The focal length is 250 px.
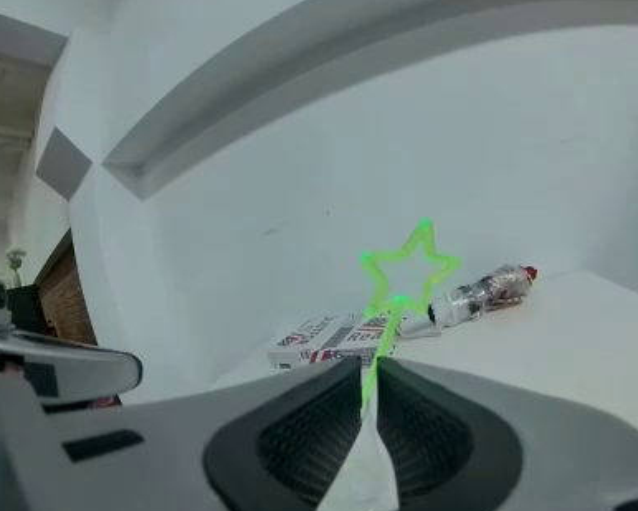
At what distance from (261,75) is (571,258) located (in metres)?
0.95

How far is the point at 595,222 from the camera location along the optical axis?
345 millimetres

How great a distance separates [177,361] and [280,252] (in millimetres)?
668

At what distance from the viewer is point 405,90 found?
48.8 cm

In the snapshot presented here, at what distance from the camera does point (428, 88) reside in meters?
0.47

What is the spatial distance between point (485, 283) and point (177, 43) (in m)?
1.02

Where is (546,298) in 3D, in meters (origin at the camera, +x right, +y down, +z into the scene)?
(0.415, 0.090, 0.345)

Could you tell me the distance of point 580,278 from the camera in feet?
1.10

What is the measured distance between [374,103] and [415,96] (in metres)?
0.10

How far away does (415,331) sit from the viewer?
44.2 centimetres

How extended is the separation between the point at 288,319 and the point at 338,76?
66.9 cm

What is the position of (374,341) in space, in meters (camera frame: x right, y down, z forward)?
(0.091, 0.148, 0.407)

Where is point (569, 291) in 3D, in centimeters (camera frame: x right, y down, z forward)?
(45.7, 7.9, 32.2)

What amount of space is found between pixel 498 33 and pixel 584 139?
33.2cm

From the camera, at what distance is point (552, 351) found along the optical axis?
22.9 cm

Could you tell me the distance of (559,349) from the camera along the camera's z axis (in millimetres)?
224

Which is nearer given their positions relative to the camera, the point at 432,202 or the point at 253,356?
the point at 432,202

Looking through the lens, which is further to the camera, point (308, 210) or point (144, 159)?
point (144, 159)

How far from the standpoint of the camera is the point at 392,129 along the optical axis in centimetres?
51.6

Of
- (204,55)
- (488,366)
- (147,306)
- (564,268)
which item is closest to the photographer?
(488,366)

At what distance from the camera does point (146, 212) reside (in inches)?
37.05

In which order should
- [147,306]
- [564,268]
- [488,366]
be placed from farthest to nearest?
[147,306] > [564,268] > [488,366]

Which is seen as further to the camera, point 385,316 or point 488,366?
point 385,316
